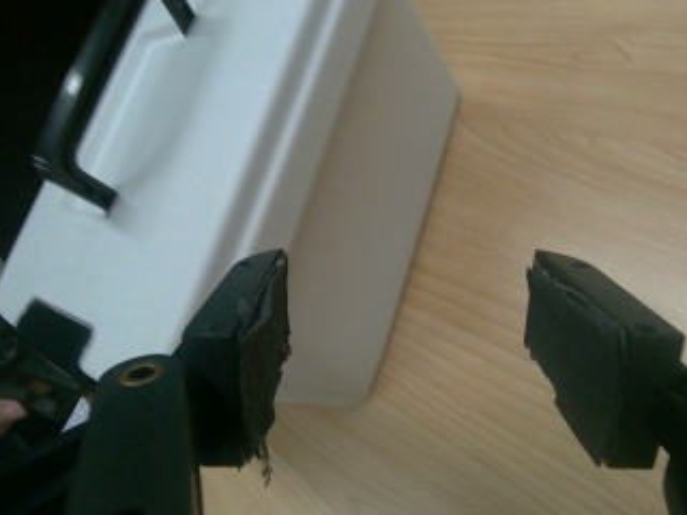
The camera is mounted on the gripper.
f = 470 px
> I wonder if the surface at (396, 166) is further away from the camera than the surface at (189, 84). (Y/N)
Y.
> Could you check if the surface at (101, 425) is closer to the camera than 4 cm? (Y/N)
N.
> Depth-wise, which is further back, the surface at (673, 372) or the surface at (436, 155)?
The surface at (436, 155).
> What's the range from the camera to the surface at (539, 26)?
Approx. 28.3 cm.
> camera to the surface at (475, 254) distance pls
Approx. 26.2 cm.
